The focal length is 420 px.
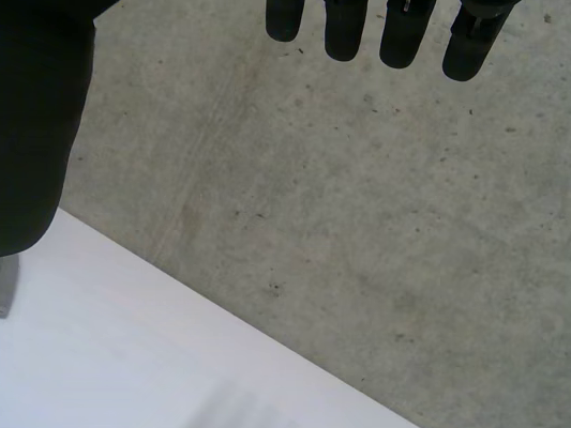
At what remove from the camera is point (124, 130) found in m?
0.721

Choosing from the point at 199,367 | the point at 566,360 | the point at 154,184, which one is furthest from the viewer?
the point at 154,184

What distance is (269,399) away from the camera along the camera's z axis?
51.4cm

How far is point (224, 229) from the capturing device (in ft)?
2.279

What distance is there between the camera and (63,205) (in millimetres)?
756

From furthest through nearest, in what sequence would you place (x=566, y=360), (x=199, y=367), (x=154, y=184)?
1. (x=154, y=184)
2. (x=566, y=360)
3. (x=199, y=367)

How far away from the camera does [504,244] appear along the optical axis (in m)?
0.608

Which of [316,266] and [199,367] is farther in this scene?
[316,266]

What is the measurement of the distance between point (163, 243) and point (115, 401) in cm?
36.2

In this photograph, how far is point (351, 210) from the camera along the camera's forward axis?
649 mm

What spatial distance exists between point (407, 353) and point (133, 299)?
411mm

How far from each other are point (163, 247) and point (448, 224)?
1.505 ft

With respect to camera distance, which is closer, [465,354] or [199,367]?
[199,367]

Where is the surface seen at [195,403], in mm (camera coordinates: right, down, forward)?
(-94, 199, 438)

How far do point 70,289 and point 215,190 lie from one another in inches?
10.63

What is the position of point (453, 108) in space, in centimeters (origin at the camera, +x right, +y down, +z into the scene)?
(23.9, -15.1, 61.0)

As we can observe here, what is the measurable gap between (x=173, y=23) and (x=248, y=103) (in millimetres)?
191

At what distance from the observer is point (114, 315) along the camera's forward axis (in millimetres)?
513

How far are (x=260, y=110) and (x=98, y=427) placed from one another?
1.593ft

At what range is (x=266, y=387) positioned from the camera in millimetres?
536

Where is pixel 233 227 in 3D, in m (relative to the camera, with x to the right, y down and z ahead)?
(-0.086, 0.022, 0.691)

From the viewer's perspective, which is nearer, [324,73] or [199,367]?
[199,367]

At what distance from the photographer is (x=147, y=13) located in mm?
698
